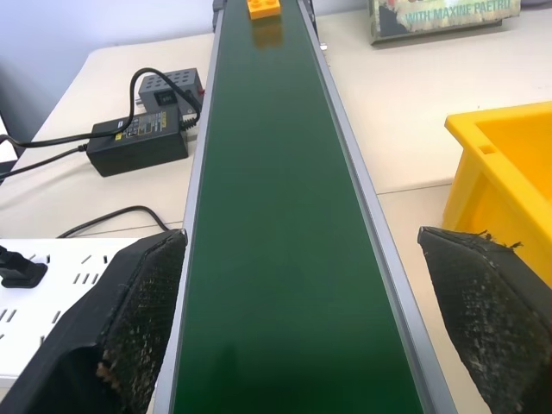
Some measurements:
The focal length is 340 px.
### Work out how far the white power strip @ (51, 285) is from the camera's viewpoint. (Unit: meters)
0.227 m

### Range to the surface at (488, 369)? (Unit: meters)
0.071 m

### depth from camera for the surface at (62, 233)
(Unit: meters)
0.296 m

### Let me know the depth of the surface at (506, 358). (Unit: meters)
0.066 m

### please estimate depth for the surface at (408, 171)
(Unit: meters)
0.282 m

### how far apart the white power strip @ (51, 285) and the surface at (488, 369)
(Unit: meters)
0.252 m

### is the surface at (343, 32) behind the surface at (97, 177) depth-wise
Yes

